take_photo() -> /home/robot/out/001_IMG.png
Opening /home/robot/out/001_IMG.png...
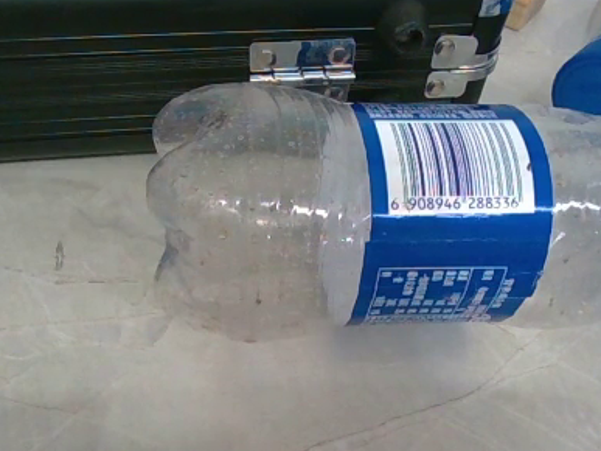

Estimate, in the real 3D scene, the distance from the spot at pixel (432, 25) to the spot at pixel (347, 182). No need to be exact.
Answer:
8 centimetres or so.
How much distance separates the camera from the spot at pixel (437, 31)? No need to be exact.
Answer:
That's 18 centimetres.
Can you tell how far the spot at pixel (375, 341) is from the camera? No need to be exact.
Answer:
About 17 centimetres from the camera.
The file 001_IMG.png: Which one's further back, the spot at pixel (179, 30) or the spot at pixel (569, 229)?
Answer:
I'd go with the spot at pixel (179, 30).
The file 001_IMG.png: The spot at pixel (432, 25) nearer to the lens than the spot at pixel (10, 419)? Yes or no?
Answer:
no
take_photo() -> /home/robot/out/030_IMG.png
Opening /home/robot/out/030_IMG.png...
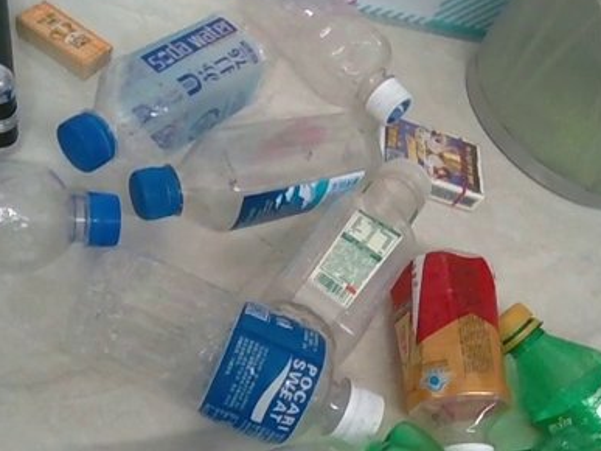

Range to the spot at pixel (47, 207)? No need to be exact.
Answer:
The depth is 31 centimetres.
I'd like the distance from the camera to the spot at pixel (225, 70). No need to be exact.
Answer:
About 40 centimetres from the camera.
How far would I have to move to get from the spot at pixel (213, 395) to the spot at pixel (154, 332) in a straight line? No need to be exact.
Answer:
My estimate is 4 centimetres.
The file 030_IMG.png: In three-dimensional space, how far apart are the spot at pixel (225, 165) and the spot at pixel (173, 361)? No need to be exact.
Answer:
Best guess: 12 centimetres.
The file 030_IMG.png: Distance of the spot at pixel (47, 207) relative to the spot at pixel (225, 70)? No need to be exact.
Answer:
Around 15 centimetres, point to point.
